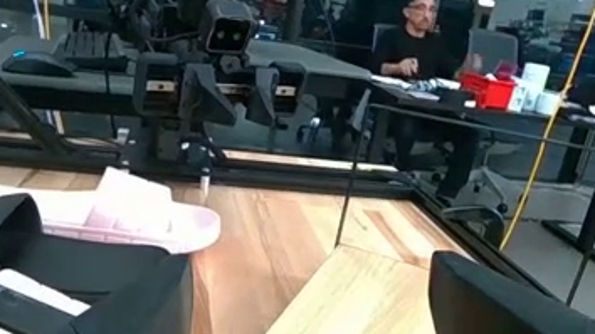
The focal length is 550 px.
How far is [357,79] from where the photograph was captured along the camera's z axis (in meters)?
1.148

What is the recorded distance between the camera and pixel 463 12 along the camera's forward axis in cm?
426.1

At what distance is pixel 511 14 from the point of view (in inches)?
169.88

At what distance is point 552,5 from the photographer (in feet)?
14.254

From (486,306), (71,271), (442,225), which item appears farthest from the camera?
(442,225)

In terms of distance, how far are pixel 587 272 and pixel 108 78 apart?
114.13 inches

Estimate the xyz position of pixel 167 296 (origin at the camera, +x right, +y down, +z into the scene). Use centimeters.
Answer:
(-2.0, 2.0, 8.1)

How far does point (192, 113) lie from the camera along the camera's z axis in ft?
1.882

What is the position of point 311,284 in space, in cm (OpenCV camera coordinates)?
(1.0, 9.0, 41.5)

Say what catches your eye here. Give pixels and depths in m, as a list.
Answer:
- desk (500, 118): 2.572 m

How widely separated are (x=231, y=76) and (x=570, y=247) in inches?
132.89

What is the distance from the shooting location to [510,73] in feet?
9.348

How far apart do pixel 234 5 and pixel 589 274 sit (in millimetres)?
3073

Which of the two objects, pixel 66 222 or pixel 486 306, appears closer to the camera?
pixel 486 306

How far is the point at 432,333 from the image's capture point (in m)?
0.389

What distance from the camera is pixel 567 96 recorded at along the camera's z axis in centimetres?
300.3

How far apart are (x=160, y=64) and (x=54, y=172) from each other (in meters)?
0.250

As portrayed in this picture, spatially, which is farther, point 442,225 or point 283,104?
point 442,225
